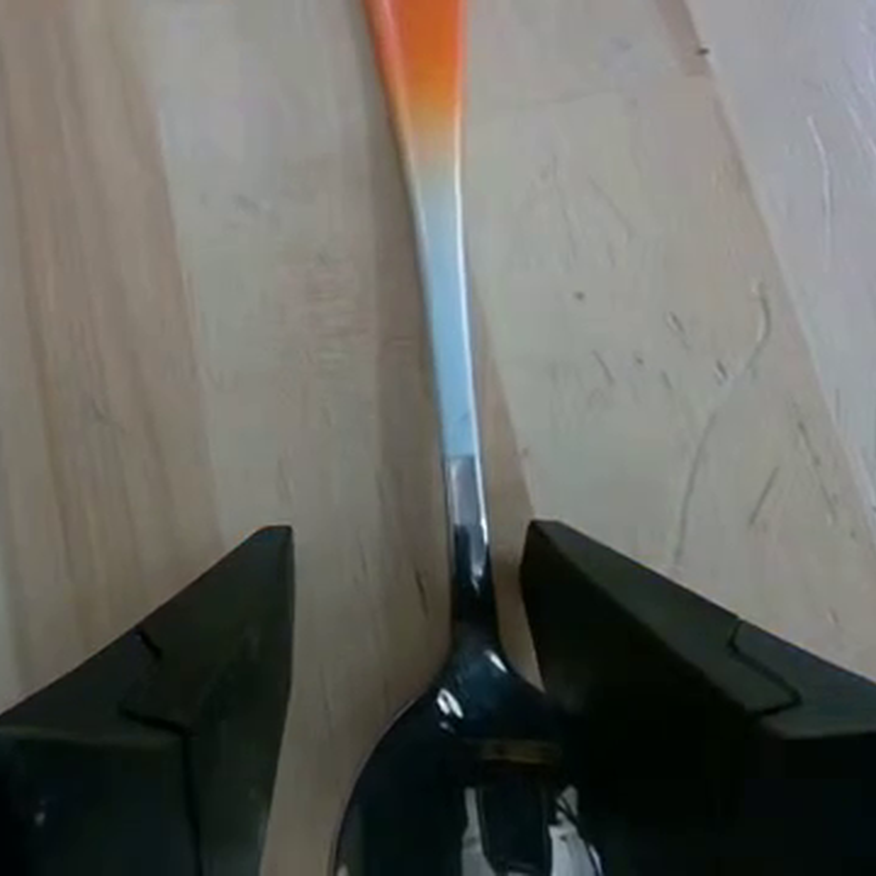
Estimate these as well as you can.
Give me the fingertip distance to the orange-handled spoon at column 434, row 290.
4.0 cm
